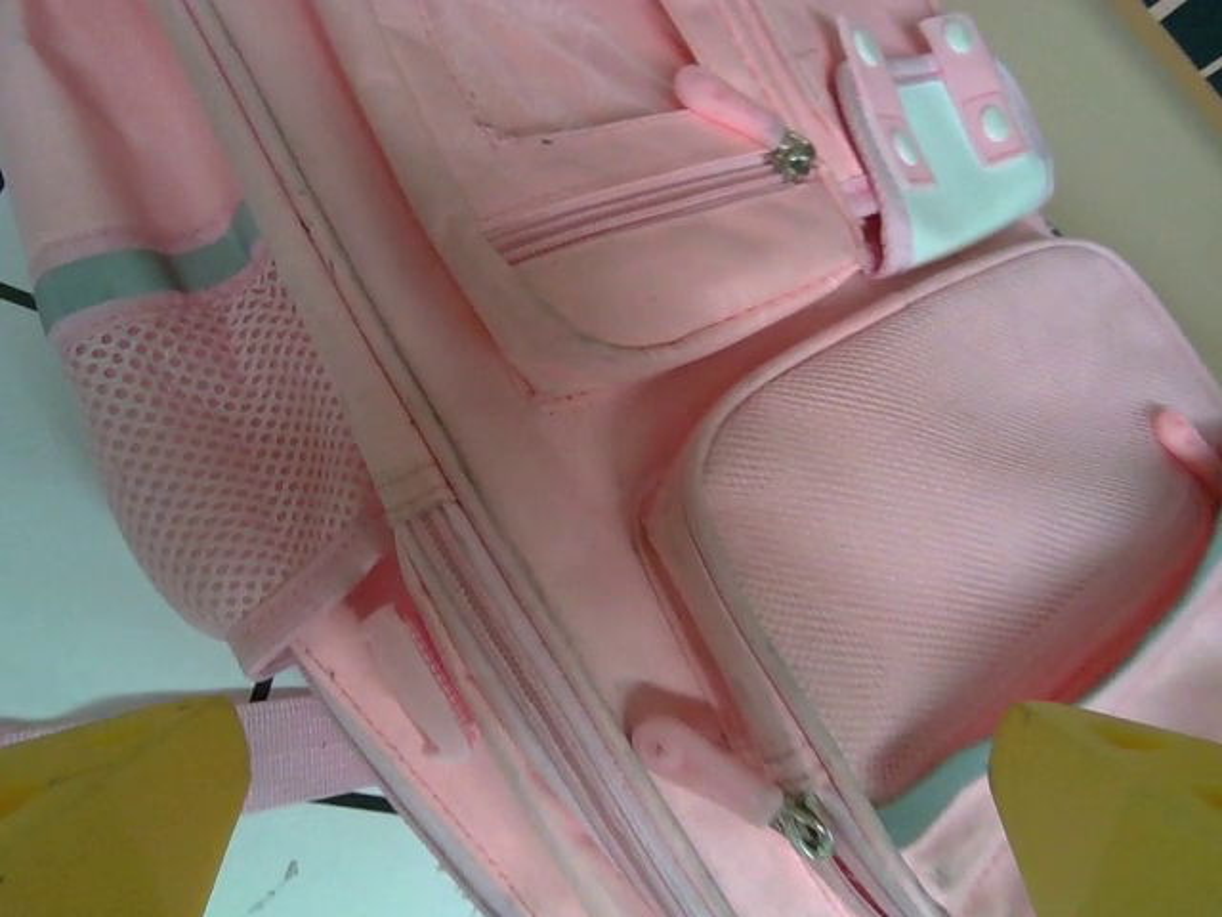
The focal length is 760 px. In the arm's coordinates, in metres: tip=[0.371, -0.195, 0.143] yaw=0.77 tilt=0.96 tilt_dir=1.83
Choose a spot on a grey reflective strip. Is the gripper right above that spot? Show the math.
Grey reflective strip: at (69, 287)
Going straight down, the gripper lands at: (328, 728)
Offset right in the image ≈ -0.072 m
Offset up in the image ≈ 0.078 m
Image right, in the arm's axes = (cos(yaw), sin(yaw)) = (cos(0.77), sin(0.77)) = (0.718, 0.696)
Image up, in the arm's axes = (-sin(yaw), cos(yaw)) = (-0.696, 0.718)
Move = offset right * image right + offset up * image up = -0.072 * (0.718, 0.696) + 0.078 * (-0.696, 0.718) = (-0.106, 0.006) m
New position = tip + move = (0.371, -0.195) + (-0.106, 0.006) = (0.265, -0.189) m
Length of the move = sqrt((-0.106)^2 + 0.006^2) = 0.106 m
Lined up (within 0.02 m)? 0.106 >= 0.02, so no
